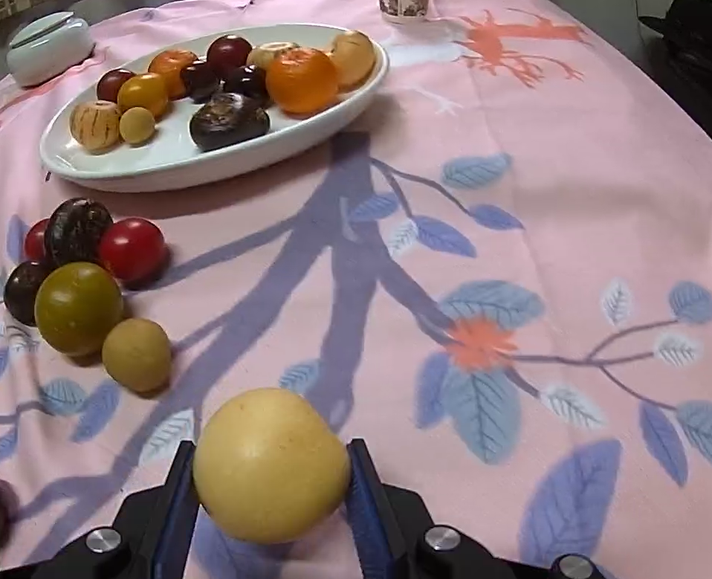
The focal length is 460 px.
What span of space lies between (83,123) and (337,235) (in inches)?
7.99

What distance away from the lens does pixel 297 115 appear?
0.933 ft

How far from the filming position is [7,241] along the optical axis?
0.218m

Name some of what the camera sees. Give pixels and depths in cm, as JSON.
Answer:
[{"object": "pale yellow fruit", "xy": [273, 464], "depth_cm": 9.1}]

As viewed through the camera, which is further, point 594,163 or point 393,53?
point 393,53

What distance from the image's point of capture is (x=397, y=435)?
0.142 meters

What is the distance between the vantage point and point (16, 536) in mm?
111

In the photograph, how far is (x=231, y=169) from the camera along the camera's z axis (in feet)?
0.724

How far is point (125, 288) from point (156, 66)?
21.9 cm

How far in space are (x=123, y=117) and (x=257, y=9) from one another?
0.371 metres

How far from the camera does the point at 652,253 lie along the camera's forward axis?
0.188 meters

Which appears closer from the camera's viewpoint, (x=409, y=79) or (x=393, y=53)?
(x=409, y=79)

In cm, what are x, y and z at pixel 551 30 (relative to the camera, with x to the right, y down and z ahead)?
(21.5, -27.1, 39.2)

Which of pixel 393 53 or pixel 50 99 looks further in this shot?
pixel 50 99

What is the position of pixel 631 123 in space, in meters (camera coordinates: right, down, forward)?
(0.195, -0.118, 0.261)

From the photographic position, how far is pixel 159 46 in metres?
0.489

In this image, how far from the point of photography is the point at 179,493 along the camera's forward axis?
87mm

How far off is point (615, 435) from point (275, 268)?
152 mm
